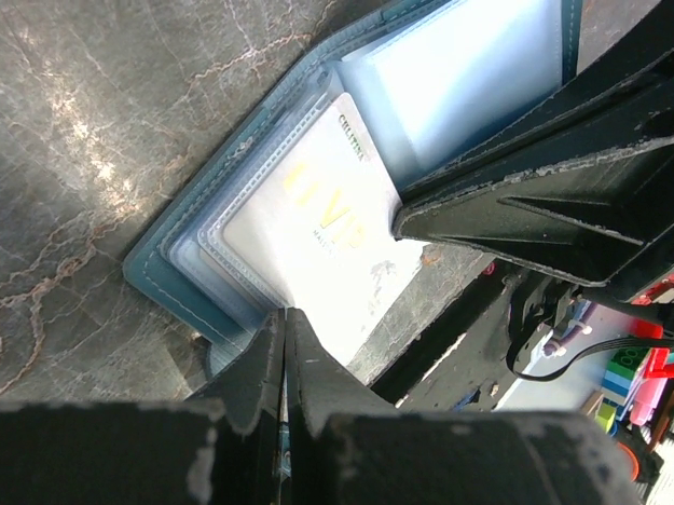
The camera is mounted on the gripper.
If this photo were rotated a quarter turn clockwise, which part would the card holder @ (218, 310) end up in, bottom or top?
top
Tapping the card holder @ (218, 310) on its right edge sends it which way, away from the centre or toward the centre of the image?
away from the centre
